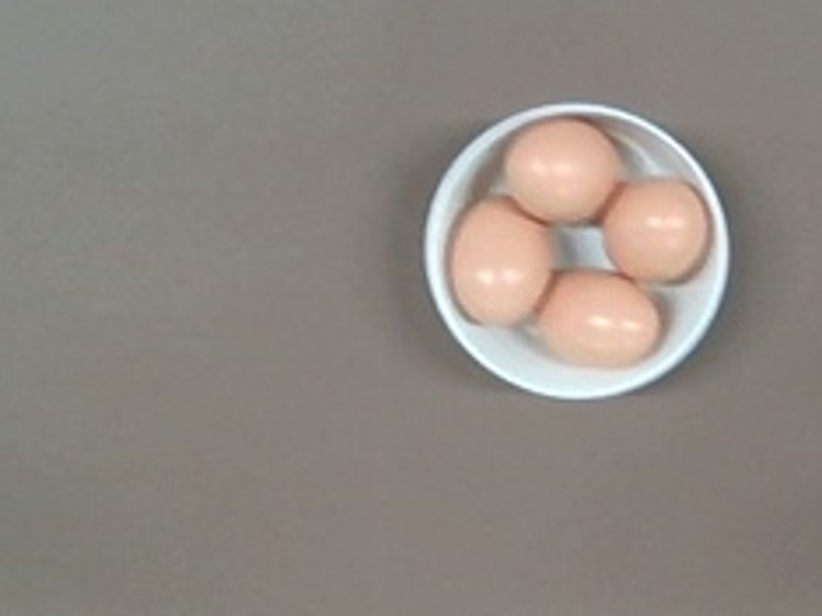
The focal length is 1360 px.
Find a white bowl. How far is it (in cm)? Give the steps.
Location: (515, 351)
Edge pixels: (441, 183), (713, 319)
Size in pixels = √((713 - 441)² + (319 - 183)²) = 304 px
Physical size ≈ 12.2 cm
Depth = focal length × physical size / size in pixels = 1360 × 12.2 / 304 = 54.6 cm
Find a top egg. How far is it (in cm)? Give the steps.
Location: (561, 162)
Edge pixels: (505, 169), (620, 169)
Size in pixels = 620 - 505 = 115 px
Physical size ≈ 4.6 cm
Depth = focal length × physical size / size in pixels = 1360 × 4.6 / 115 = 54.4 cm
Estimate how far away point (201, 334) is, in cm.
60.5
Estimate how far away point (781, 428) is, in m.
0.611
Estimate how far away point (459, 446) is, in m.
0.617
